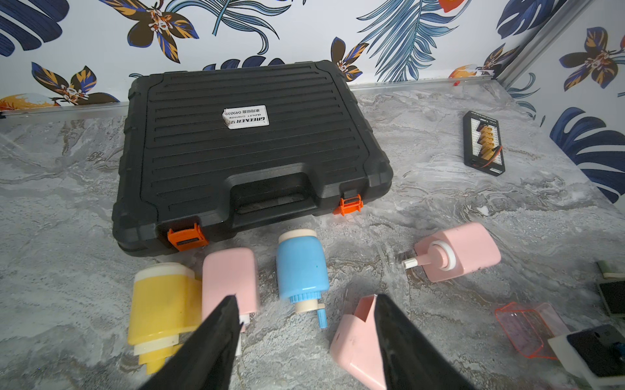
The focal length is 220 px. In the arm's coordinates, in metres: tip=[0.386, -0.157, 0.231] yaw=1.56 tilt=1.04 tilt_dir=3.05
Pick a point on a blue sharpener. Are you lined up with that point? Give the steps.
Blue sharpener: at (302, 269)
Spot straight below the gripper: (286, 324)
Error right in the picture ≈ 0.012 m
Error up in the picture ≈ 0.045 m
Picture right, in the arm's axes = (cos(yaw), sin(yaw)) = (cos(1.56), sin(1.56)) = (0.011, 1.000)
Picture up, in the arm's axes = (-sin(yaw), cos(yaw)) = (-1.000, 0.011)
Move = error right × picture right + error up × picture up = 0.012 × (0.011, 1.000) + 0.045 × (-1.000, 0.011) = (-0.045, 0.012) m
New position = tip + move = (0.386, -0.157) + (-0.045, 0.012) = (0.341, -0.145) m
Distance to move = √((-0.045)² + 0.012²) = 0.047 m
Lined up (within 0.02 m)? 0.047 ≥ 0.02, so no
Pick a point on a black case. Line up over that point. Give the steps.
Black case: at (243, 152)
Spot straight below the gripper: (286, 324)
Error right in the picture ≈ -0.072 m
Error up in the picture ≈ 0.190 m
Picture right, in the arm's axes = (cos(yaw), sin(yaw)) = (cos(1.56), sin(1.56)) = (0.011, 1.000)
Picture up, in the arm's axes = (-sin(yaw), cos(yaw)) = (-1.000, 0.011)
Move = error right × picture right + error up × picture up = -0.072 × (0.011, 1.000) + 0.190 × (-1.000, 0.011) = (-0.191, -0.070) m
New position = tip + move = (0.386, -0.157) + (-0.191, -0.070) = (0.195, -0.227) m
Distance to move = √((-0.191)² + (-0.070)²) = 0.203 m
Lined up before the move (within 0.02 m)? 0.203 ≥ 0.02, so no
